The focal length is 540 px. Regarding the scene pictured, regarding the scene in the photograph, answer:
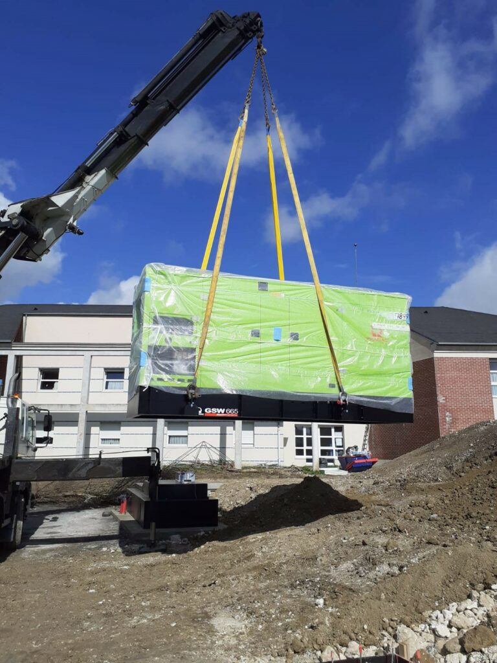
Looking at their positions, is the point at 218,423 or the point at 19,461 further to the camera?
the point at 218,423

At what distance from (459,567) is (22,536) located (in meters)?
9.87

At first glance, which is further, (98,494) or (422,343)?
(422,343)

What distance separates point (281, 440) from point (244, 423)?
2.01 metres

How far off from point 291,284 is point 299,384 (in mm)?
1537

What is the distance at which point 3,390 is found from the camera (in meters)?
24.8

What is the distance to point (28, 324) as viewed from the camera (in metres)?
28.9

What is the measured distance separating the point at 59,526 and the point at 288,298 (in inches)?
360

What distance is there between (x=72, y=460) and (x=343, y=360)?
202 inches

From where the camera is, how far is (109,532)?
12.3 meters

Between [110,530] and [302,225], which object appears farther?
[110,530]

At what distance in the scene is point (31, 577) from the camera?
8.47 meters

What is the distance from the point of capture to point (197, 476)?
858 inches

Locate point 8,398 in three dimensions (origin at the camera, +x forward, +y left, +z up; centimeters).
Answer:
(1037, 463, -129)

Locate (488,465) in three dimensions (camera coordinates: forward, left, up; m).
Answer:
(10.48, -4.67, -2.62)

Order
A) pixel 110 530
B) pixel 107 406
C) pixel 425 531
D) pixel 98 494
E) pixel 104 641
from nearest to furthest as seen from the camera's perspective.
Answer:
pixel 104 641 < pixel 425 531 < pixel 110 530 < pixel 98 494 < pixel 107 406

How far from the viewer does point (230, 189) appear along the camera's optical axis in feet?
27.4

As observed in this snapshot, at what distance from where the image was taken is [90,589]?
7.48 meters

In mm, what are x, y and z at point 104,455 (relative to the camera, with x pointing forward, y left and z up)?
(26203, 7016, -6038)

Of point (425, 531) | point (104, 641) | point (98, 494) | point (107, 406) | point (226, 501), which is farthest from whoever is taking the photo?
point (107, 406)

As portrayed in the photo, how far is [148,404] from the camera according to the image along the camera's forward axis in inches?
289

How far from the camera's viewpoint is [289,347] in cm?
809

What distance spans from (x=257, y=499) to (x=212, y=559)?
5.54 metres
